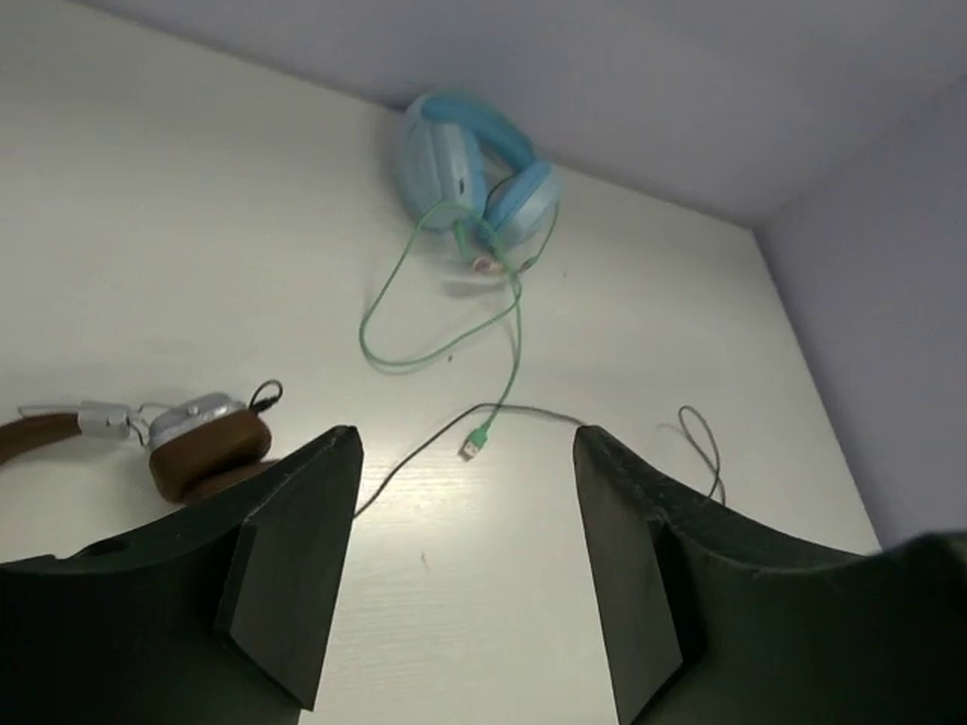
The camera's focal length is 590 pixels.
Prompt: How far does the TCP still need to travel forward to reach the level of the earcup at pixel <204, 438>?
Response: 11.3 centimeters

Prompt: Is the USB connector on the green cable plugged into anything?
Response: No, the USB connector is unplugged and lies loose on the surface.

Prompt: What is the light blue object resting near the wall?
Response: It is a pair of over-ear headphones.

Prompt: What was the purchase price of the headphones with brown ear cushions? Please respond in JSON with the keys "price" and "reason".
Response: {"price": null, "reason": "The purchase price cannot be determined from the photo."}

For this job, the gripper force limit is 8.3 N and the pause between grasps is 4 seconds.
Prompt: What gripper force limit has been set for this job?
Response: 8.3 N

